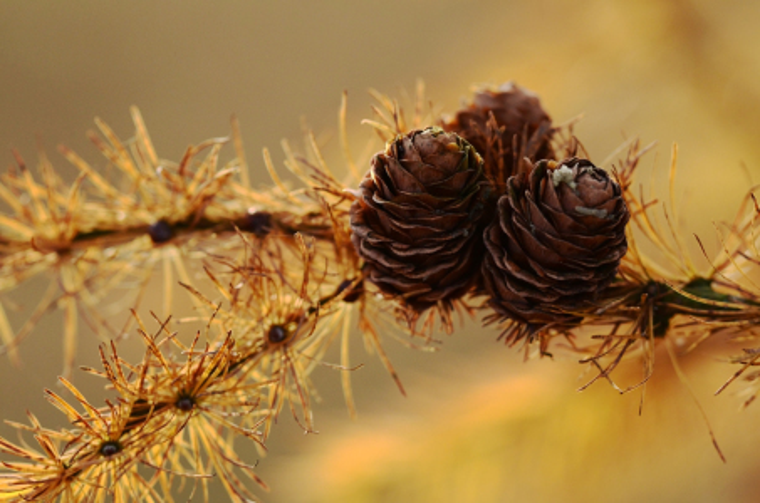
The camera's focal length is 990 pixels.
Give me the width of the pine cone near 421,217, please. -> 21mm.
What's the range from the camera to the pine cone near 421,217? -> 153mm.
